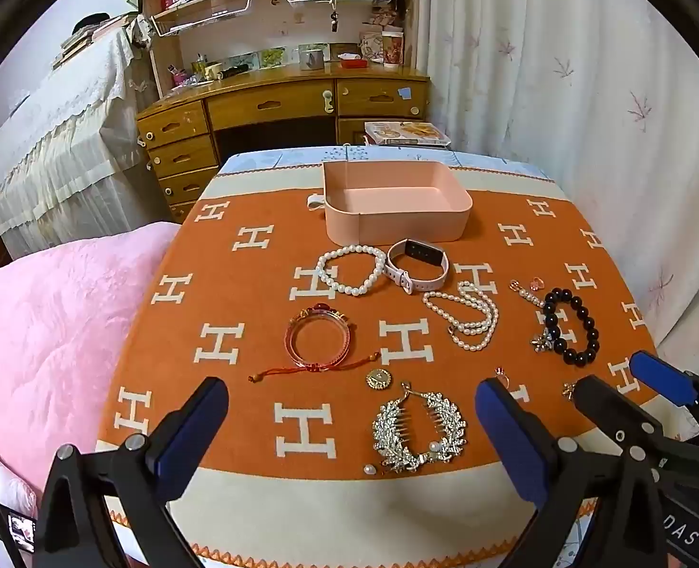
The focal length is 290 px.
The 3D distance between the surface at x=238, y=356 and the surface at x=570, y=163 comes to 651 mm.
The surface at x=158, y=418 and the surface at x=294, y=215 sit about 293 mm from each other.
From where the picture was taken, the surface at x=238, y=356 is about 248 mm away.
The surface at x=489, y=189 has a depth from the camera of 429 mm.
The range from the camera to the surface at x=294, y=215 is 380 mm.
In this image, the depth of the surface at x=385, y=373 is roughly 234 mm.
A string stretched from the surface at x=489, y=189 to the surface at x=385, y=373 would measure 363 mm.
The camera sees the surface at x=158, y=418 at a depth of 204 mm.
